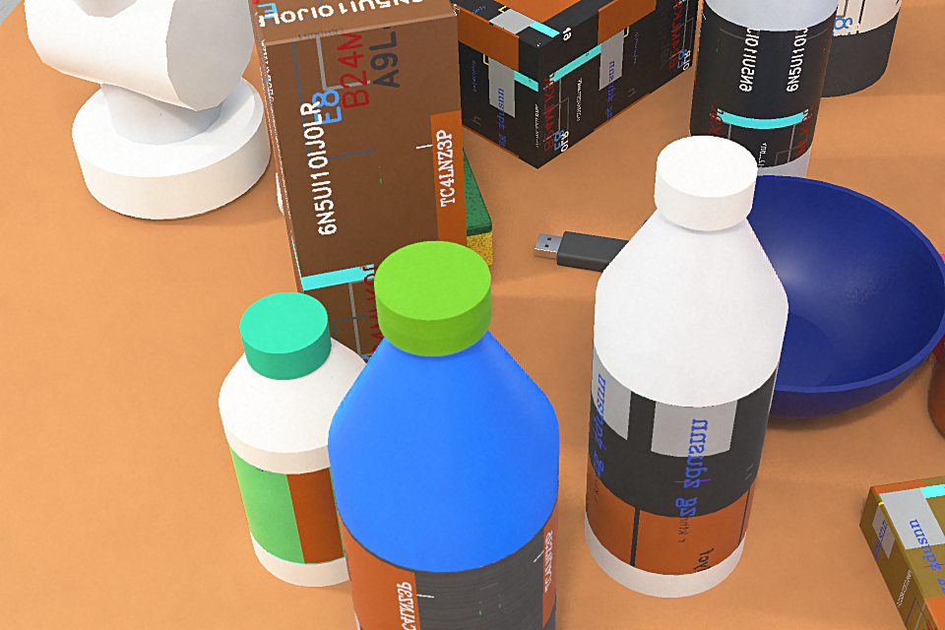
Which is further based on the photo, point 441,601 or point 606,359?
point 606,359

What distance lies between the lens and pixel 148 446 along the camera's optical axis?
1.849 ft

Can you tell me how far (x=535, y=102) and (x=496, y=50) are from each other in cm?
3.3

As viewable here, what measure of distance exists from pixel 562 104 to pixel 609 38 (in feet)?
0.140

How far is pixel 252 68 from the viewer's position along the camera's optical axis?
30.31 inches

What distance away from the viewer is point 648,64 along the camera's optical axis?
2.365ft

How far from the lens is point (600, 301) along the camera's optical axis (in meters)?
0.432

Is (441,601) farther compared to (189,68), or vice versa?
(189,68)

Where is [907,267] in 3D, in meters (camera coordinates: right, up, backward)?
(0.191, 0.021, -0.577)

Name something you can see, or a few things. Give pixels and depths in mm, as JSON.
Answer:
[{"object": "box", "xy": [361, 142], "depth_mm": 470}]

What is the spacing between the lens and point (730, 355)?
1.352 feet

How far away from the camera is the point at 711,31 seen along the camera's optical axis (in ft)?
1.944

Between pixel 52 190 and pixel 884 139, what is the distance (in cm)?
44.4

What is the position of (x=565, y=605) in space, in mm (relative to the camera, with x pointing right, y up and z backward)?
(36, -111, -500)

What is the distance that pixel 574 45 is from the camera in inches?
26.03

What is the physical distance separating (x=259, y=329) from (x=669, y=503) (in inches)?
6.12

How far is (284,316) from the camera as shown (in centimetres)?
45.0

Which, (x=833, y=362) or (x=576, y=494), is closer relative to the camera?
(x=576, y=494)
